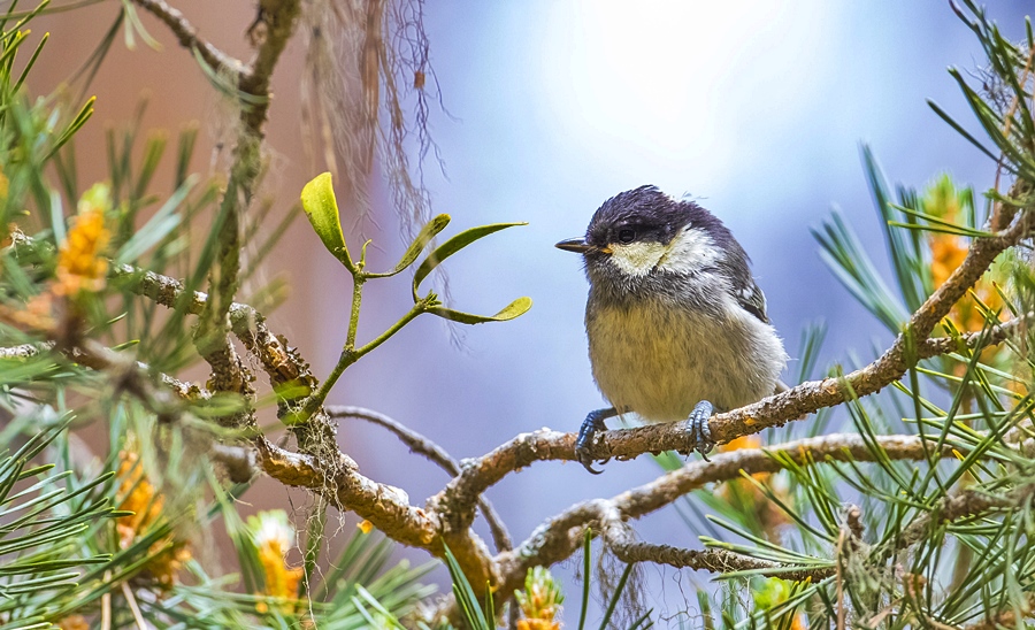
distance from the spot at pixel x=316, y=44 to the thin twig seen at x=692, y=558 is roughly 14.2cm
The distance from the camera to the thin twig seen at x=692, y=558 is 25.6cm.
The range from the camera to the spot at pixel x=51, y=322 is 17.0cm.
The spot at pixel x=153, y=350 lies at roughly 17.3cm from the camera.
